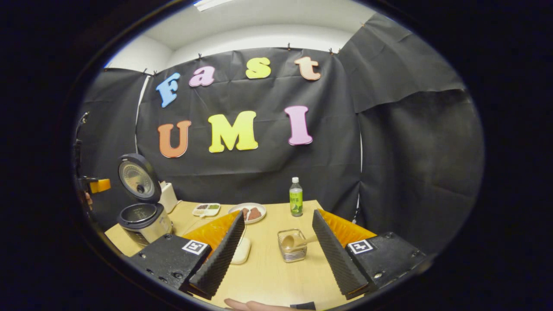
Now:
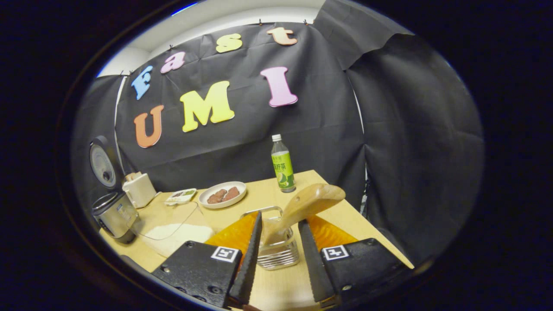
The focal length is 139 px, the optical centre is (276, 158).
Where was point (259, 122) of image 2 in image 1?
[277, 156]
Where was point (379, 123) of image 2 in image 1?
[376, 166]
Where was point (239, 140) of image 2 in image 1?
[259, 167]
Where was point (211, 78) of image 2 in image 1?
[240, 105]
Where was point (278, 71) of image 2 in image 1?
[300, 111]
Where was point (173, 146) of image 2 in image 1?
[196, 161]
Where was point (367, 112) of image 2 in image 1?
[367, 155]
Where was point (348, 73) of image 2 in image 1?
[359, 116]
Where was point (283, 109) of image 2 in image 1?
[299, 147]
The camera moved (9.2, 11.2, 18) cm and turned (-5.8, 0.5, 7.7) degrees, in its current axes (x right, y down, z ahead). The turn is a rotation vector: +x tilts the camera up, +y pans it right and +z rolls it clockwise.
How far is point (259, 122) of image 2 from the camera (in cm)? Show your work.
Same point in image 1: (277, 156)
Lens distortion: too large to triangulate
Estimated depth ≈ 76.4 cm
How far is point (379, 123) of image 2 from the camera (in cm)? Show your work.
Same point in image 1: (376, 166)
Lens distortion: too large to triangulate
Estimated depth ≈ 59.2 cm
